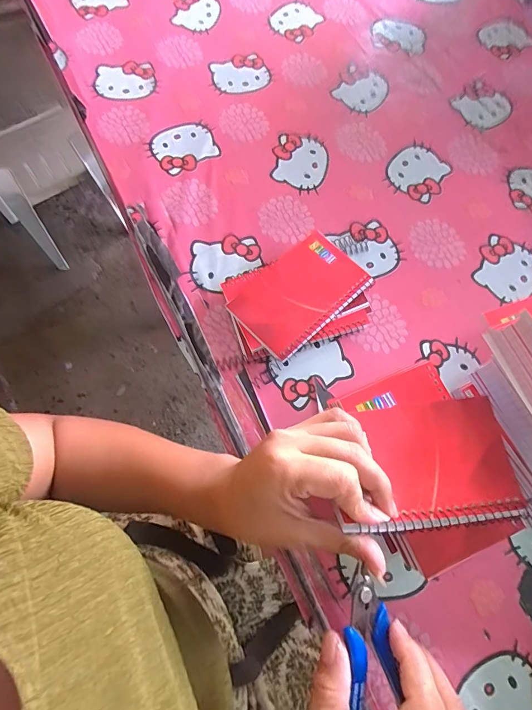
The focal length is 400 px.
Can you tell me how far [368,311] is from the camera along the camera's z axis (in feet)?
1.37

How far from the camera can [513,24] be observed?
23.33 inches

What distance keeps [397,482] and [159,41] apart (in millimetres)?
650

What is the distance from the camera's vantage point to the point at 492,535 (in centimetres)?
26.7

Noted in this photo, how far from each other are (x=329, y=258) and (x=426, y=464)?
0.23 m

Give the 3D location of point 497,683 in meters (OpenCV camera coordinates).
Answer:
(0.183, 0.257, 0.310)

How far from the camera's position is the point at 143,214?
46.8 centimetres

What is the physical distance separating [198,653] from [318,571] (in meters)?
0.11

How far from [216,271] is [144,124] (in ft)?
0.78

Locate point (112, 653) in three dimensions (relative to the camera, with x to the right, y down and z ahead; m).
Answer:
(-0.072, 0.141, 0.196)

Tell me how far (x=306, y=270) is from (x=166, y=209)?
0.602 feet

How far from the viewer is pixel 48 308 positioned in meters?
1.53

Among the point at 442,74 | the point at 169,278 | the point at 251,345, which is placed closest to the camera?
the point at 251,345

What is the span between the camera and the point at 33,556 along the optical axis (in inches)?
7.93

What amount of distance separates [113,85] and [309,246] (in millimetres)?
365

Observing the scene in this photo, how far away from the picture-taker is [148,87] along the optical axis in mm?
541

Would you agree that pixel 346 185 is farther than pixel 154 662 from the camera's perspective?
Yes

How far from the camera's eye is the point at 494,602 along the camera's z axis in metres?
0.33

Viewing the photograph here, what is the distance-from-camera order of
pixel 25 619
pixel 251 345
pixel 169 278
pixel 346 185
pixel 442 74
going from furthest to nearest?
pixel 442 74 → pixel 346 185 → pixel 169 278 → pixel 251 345 → pixel 25 619

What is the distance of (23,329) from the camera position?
65.88 inches

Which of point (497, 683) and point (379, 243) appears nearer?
point (497, 683)

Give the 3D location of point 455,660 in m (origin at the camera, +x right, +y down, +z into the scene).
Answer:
(0.152, 0.243, 0.316)

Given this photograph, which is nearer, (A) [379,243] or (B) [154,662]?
(B) [154,662]
